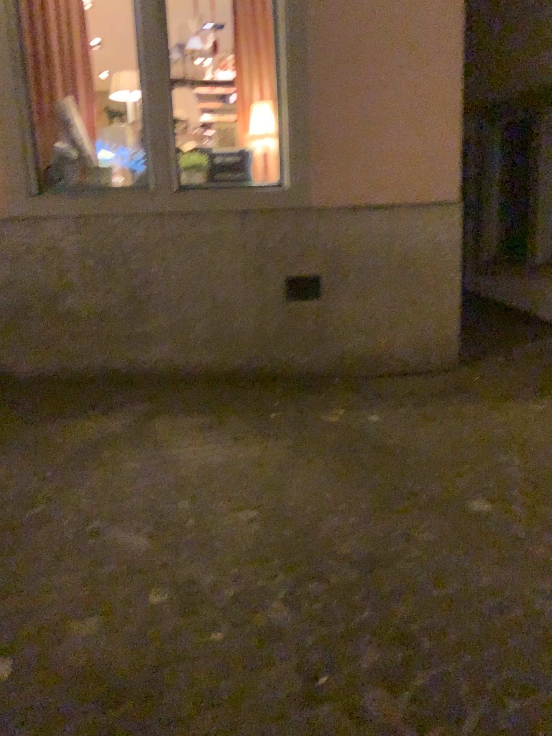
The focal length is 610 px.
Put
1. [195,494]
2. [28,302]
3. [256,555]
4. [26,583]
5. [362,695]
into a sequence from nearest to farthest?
[362,695]
[26,583]
[256,555]
[195,494]
[28,302]

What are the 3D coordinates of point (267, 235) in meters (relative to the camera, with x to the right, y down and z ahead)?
(-0.06, -0.99, 4.89)

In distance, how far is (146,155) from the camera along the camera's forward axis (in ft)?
15.4

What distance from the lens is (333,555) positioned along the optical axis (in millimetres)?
2518

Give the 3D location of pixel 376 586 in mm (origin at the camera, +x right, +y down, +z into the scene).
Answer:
(386, 859, 2318)

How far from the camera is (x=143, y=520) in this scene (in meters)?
2.75

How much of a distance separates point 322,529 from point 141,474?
1063 millimetres

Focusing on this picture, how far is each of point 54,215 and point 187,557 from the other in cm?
308

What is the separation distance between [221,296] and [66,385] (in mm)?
1403

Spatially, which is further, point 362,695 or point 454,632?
point 454,632

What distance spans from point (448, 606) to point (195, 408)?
2.50 m

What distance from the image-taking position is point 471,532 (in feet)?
8.83

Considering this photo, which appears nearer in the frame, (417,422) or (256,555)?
(256,555)

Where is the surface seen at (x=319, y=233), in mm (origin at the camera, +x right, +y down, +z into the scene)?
(361, -1034, 4973)

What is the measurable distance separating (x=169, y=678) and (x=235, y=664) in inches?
8.1

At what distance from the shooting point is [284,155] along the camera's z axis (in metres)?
4.88

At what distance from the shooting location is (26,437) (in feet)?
12.3

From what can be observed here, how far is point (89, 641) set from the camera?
6.48ft

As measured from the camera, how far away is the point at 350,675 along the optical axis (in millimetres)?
1869

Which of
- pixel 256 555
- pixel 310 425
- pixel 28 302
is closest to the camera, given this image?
pixel 256 555

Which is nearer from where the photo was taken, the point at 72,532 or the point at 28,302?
the point at 72,532

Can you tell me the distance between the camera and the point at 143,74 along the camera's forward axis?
4500 mm

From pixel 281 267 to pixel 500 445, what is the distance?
2.22m
